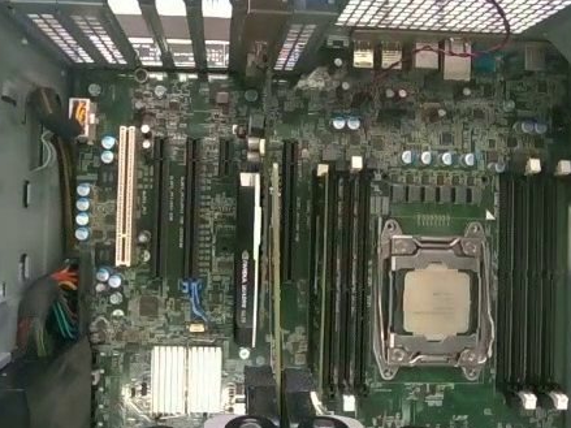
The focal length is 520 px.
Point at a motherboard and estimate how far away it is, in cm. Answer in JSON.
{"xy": [351, 221], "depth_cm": 33.1}
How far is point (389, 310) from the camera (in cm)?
32.7
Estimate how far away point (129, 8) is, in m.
0.229
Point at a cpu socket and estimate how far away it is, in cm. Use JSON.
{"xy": [432, 286], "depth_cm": 32.7}
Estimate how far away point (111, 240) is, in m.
0.325
